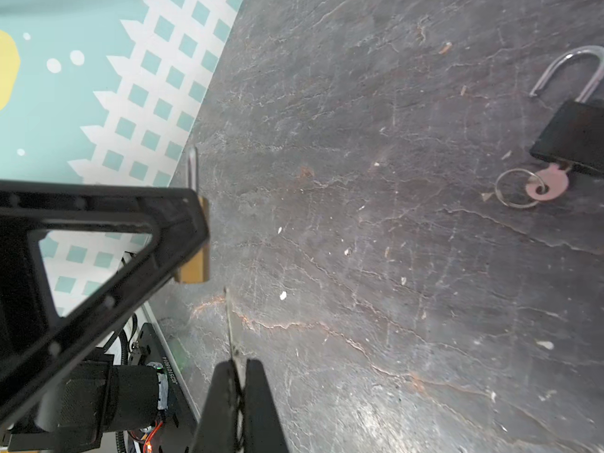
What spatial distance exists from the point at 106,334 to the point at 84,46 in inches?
21.75

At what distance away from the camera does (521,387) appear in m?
0.182

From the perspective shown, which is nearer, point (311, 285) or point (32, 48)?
point (311, 285)

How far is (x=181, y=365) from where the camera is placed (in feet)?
1.199

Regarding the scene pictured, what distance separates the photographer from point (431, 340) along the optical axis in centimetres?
21.0

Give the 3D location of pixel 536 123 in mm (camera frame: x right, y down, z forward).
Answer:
(129, -55, 204)

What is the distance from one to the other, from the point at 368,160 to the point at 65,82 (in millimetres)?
491

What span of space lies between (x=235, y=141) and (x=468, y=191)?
0.942 feet

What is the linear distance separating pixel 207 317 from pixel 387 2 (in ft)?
1.148

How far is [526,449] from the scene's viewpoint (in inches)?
6.92

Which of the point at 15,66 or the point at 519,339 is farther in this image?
the point at 15,66

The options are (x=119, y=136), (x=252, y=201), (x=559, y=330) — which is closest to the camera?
(x=559, y=330)

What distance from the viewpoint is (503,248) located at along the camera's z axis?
199mm

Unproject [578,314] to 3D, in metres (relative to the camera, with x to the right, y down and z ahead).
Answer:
(0.124, 0.037, 0.176)

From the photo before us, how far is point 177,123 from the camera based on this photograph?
573mm

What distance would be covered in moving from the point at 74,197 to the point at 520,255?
212 mm

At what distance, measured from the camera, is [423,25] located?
0.266 meters

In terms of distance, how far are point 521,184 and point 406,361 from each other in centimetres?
11.6

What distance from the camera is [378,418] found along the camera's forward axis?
0.714ft

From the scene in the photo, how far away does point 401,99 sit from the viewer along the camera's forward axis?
262 mm

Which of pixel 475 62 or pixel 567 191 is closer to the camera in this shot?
pixel 567 191

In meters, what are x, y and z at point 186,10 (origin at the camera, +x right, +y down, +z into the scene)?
(-0.210, -0.369, 0.521)

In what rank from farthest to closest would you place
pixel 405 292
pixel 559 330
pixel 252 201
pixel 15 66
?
pixel 15 66 > pixel 252 201 > pixel 405 292 > pixel 559 330
